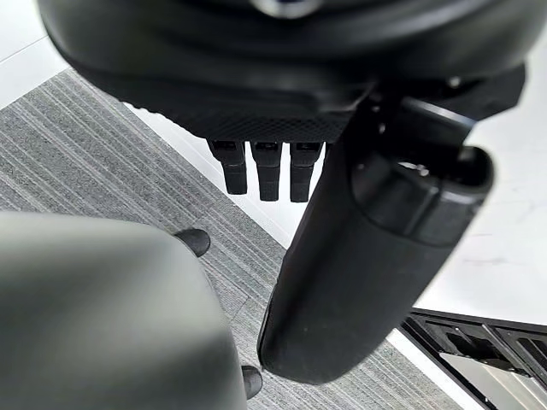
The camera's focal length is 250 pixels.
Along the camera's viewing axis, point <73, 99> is 542 millimetres out.
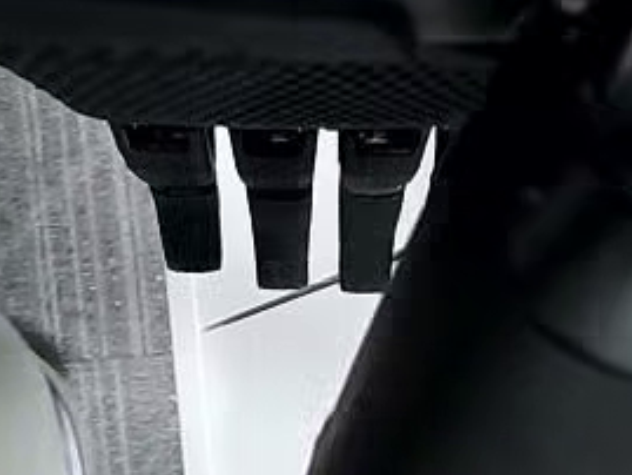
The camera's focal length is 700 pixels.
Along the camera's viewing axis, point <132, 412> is 563 millimetres out.
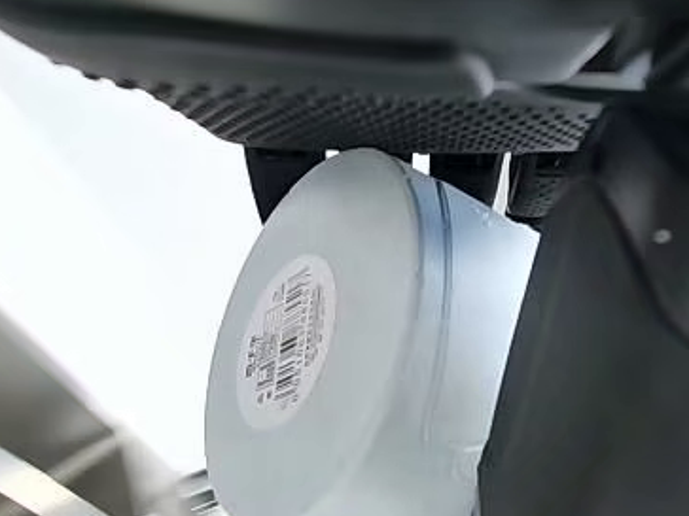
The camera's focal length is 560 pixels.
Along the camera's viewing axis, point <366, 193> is 94 millimetres out.
